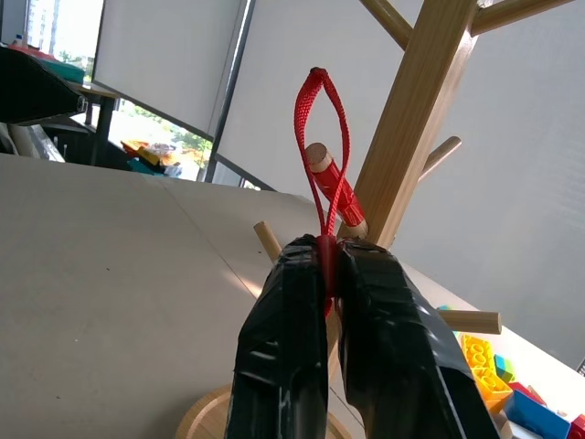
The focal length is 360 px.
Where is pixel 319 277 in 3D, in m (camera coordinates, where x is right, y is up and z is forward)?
(0.007, -0.012, 0.076)

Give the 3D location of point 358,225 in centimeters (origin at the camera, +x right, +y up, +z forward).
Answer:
(3.0, -0.3, 14.9)

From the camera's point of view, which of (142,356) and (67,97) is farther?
(142,356)

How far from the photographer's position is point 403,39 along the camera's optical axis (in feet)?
0.56

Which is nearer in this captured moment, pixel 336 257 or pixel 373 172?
pixel 336 257

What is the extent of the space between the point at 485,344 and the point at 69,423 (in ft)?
1.37

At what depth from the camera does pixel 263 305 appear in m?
0.07

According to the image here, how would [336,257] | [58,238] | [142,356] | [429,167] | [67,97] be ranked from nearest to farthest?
[336,257], [67,97], [429,167], [142,356], [58,238]

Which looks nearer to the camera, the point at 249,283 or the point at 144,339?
the point at 144,339

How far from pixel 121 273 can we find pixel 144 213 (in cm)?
17.4

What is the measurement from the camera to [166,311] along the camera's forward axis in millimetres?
328

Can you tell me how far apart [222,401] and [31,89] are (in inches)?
8.37

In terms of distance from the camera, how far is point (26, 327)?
25.9 centimetres

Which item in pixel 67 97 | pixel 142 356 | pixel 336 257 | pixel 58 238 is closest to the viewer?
pixel 336 257

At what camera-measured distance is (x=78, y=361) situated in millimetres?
247

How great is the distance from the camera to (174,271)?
0.40 metres

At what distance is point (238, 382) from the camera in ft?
0.19

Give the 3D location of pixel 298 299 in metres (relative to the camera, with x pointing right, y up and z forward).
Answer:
(0.002, -0.015, 0.067)

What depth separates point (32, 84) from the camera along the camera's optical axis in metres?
0.14

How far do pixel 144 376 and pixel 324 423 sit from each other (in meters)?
0.23

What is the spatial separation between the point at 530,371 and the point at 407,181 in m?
0.44

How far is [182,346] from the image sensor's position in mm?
293

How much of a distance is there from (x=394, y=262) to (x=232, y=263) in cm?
39.8
